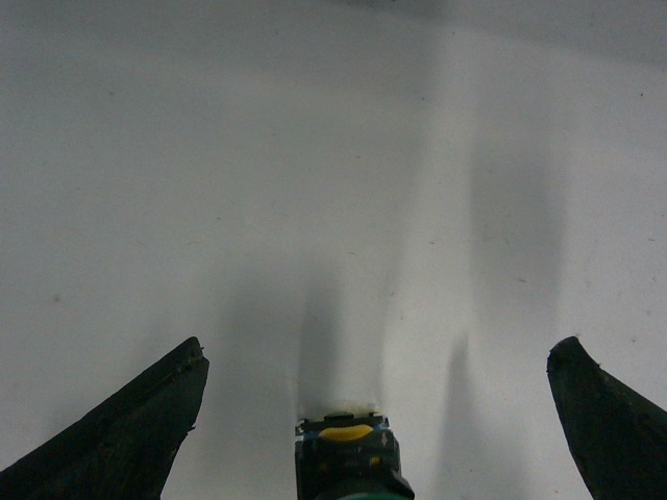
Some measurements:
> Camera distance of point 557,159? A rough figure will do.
16 centimeters
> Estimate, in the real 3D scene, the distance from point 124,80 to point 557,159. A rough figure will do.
17 centimeters
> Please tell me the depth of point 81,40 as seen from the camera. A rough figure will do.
15 centimeters
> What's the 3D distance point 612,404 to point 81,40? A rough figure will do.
19 centimeters
